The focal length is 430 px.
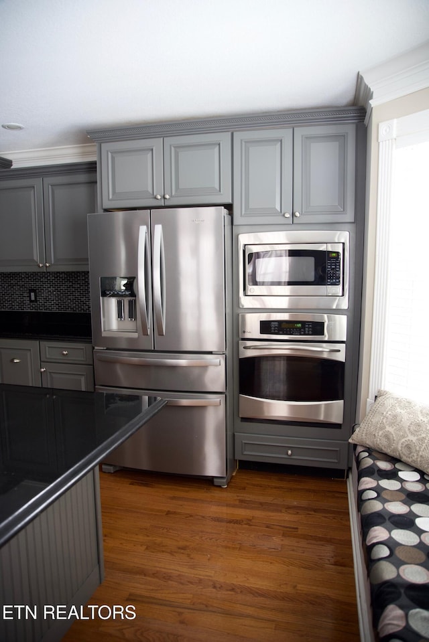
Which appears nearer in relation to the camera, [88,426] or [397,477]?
[88,426]

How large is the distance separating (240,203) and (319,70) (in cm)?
86

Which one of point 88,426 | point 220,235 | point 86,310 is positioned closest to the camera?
point 88,426

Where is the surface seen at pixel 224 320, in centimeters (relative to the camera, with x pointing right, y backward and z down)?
(7, -268, 0)

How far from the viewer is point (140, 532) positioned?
234 cm

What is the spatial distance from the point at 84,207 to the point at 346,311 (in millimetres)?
2100

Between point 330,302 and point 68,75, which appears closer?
point 68,75

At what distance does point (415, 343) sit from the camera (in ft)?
7.32

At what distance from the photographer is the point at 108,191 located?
2.92 metres

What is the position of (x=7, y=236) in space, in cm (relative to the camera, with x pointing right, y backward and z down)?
(-172, -353, -70)

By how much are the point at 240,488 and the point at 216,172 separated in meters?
2.07

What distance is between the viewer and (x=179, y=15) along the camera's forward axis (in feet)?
5.51

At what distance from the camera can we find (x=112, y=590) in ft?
6.27

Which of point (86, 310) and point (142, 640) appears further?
point (86, 310)

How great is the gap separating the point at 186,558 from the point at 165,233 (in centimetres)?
183

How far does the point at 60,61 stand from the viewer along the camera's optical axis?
2.04 meters

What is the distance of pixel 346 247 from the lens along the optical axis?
263 centimetres

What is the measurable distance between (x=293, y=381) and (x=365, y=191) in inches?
49.6

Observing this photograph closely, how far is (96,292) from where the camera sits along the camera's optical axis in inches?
113

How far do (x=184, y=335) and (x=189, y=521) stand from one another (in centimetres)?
110

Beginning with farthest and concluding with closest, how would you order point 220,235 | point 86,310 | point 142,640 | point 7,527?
1. point 86,310
2. point 220,235
3. point 142,640
4. point 7,527

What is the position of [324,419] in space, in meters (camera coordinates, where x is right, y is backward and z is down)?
(0.72, -2.77, 0.64)

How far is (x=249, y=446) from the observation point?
295 cm
